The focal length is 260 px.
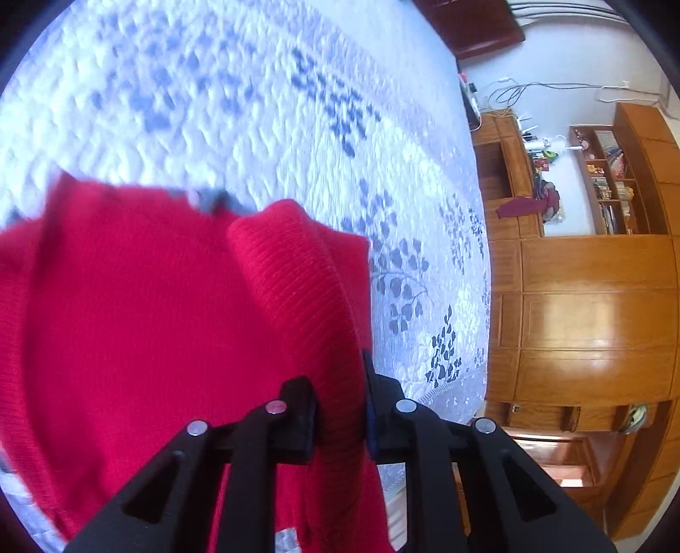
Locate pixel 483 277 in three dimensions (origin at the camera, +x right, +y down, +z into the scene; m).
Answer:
(0.452, -0.039, 0.728)

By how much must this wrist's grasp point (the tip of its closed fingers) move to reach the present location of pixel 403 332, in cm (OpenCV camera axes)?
(9.0, 2.5, 22.8)

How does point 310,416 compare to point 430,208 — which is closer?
point 310,416

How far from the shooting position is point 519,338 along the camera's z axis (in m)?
1.420

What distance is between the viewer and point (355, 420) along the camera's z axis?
0.087 metres

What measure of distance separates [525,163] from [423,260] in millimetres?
1892

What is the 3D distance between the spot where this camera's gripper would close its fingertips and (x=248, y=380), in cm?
7.5

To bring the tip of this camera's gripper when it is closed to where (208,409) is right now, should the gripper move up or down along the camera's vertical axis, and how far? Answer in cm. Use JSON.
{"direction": "down", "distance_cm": 4.3}

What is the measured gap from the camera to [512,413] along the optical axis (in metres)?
1.375

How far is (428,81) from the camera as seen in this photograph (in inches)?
22.81

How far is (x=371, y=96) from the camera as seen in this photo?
358 millimetres

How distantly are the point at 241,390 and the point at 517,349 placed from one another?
1809 mm

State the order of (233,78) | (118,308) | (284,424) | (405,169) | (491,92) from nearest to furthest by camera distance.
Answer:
(284,424), (118,308), (233,78), (405,169), (491,92)

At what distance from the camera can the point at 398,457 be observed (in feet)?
0.215

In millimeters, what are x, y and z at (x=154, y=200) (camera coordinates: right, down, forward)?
(-120, -58, 131)

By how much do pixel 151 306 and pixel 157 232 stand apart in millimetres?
47

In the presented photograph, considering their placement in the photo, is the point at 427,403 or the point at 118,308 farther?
the point at 427,403

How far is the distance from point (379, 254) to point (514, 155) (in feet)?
6.667

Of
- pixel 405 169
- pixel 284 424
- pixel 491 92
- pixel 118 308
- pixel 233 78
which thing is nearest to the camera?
pixel 284 424

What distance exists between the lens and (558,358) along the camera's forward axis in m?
1.215

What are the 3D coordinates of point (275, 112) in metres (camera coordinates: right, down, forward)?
(-0.068, -0.188, 0.225)

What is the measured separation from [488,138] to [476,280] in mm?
1793

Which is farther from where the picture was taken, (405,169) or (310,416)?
(405,169)

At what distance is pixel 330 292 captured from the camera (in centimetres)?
10.0

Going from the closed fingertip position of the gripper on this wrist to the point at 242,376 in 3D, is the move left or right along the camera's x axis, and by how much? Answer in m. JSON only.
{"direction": "left", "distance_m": 0.066}

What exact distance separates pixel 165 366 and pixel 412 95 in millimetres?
679

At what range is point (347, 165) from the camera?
30.7 centimetres
